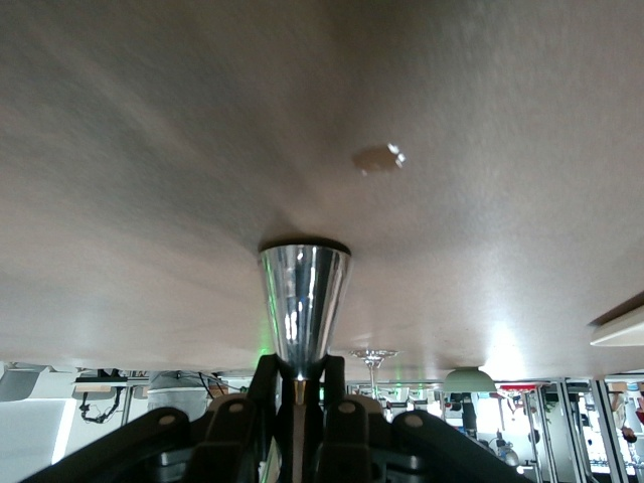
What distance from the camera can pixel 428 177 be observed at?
0.349ft

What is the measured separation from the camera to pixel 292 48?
0.218ft

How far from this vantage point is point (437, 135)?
89 mm

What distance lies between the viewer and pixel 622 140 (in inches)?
3.57

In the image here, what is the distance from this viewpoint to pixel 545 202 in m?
0.120

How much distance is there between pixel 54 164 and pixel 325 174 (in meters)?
0.070

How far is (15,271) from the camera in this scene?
0.605 feet

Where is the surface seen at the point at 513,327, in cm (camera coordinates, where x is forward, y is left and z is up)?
(35.3, -17.2, -7.4)

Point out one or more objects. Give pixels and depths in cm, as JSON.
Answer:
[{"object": "shiny metal cone cup", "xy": [305, 301], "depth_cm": 13.6}]

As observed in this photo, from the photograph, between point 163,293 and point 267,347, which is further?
point 267,347

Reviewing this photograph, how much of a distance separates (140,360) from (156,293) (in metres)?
0.533

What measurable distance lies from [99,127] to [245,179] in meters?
0.036

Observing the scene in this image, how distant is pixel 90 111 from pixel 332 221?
0.077 m

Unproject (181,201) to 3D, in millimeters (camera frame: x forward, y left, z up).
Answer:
(119, 44, 14)

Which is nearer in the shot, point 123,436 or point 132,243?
point 123,436

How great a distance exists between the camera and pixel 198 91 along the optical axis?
2.97 inches

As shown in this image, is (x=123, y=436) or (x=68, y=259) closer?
(x=123, y=436)

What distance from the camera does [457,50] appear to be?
0.067 meters
